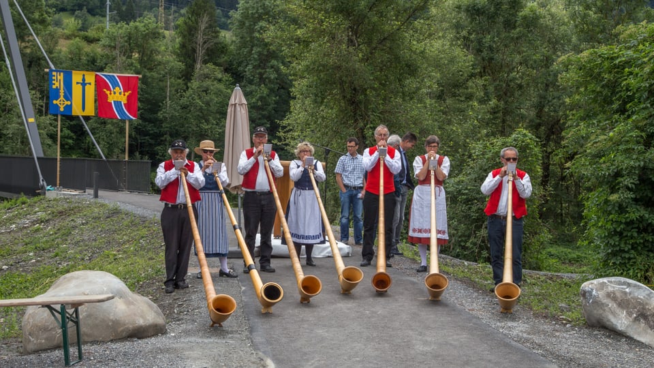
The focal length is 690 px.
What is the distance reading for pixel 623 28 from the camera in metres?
20.5

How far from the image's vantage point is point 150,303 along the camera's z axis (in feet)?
21.6

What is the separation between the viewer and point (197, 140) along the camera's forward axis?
48.4m

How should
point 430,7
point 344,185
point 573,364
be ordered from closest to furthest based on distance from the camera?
point 573,364 → point 344,185 → point 430,7

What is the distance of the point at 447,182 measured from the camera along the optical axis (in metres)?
15.9

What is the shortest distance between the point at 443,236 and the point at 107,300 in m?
5.08

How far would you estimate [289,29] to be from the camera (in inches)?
777

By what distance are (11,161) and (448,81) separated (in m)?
17.5

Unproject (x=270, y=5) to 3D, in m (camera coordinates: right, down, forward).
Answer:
(-4.00, -12.67, 48.94)

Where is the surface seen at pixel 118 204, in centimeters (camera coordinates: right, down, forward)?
(-618, 62, 2038)

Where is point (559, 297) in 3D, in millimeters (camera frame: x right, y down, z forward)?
(3180, 1550, 9406)

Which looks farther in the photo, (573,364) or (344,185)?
(344,185)

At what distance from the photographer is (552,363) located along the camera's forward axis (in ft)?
18.0

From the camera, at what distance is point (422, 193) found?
931 cm

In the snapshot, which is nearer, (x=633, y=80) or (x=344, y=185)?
(x=633, y=80)

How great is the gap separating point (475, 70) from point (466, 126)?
4330mm

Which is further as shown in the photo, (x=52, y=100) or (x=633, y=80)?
(x=52, y=100)

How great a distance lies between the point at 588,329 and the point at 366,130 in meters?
12.3

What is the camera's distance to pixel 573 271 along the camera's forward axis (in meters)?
19.7

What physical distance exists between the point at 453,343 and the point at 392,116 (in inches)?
539

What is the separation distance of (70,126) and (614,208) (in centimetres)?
4567

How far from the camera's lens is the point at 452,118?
83.2 feet

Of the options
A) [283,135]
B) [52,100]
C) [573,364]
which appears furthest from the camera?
[283,135]
